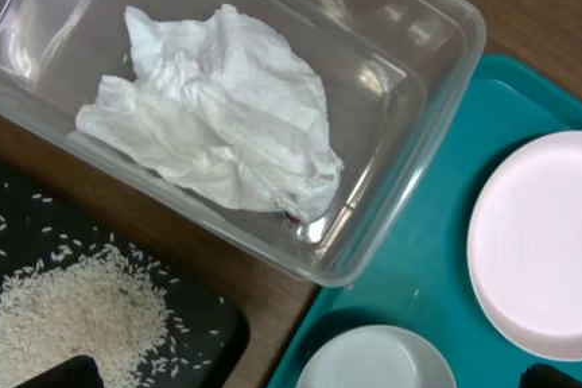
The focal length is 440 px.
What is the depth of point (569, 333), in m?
0.375
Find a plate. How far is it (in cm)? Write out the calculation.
Location: (573, 236)
Edges: (573, 131), (573, 360)
Apparent size = 360 - 131 = 229 px
True size ≈ 19.2 cm
Depth = focal length × true size / apparent size = 440 × 19.2 / 229 = 36.9 cm
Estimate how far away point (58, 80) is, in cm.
32.6
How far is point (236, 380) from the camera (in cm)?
35.1
